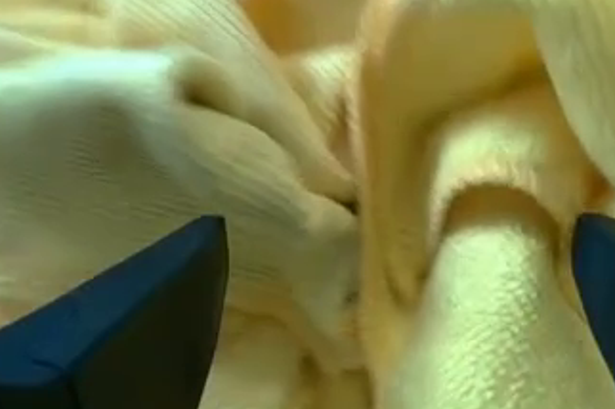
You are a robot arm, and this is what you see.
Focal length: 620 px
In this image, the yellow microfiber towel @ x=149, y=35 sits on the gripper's left.
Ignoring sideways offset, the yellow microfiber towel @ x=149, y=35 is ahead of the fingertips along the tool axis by 2 centimetres.
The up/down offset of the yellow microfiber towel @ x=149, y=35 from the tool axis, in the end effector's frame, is 3 centimetres up.
